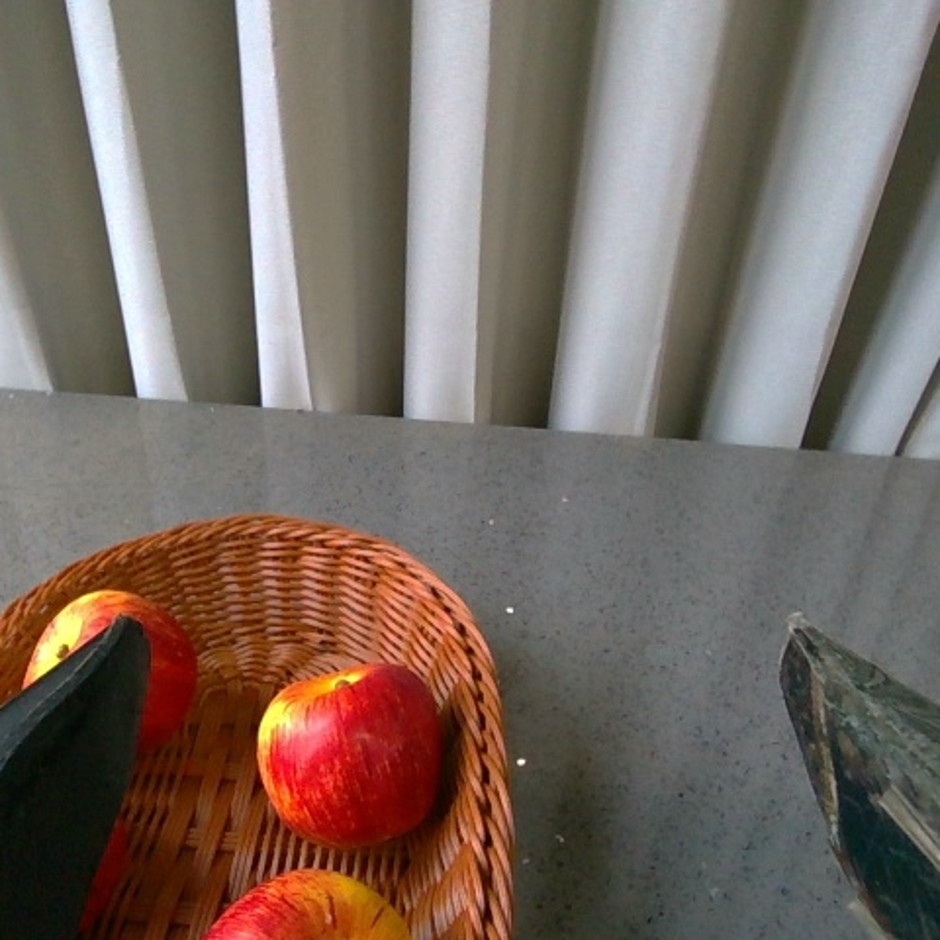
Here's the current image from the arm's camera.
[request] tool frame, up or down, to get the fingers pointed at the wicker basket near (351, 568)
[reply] down
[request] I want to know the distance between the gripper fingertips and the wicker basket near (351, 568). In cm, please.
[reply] 31.6 centimeters
